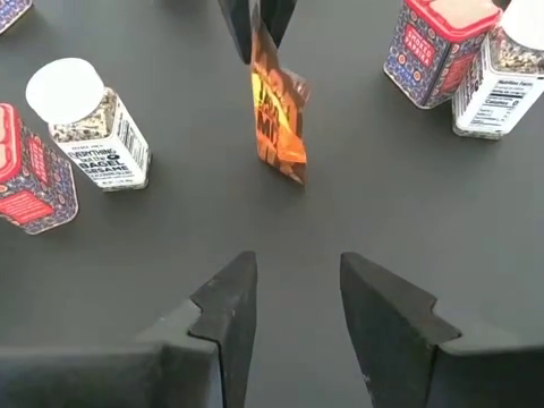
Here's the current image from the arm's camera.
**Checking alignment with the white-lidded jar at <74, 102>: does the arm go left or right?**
Left.

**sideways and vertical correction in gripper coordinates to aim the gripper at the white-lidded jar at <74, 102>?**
Left by 126 mm, up by 36 mm.

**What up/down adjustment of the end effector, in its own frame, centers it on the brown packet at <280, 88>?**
Up by 43 mm.

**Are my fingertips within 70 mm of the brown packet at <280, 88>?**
No.

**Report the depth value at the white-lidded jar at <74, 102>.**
Roughly 223 mm.

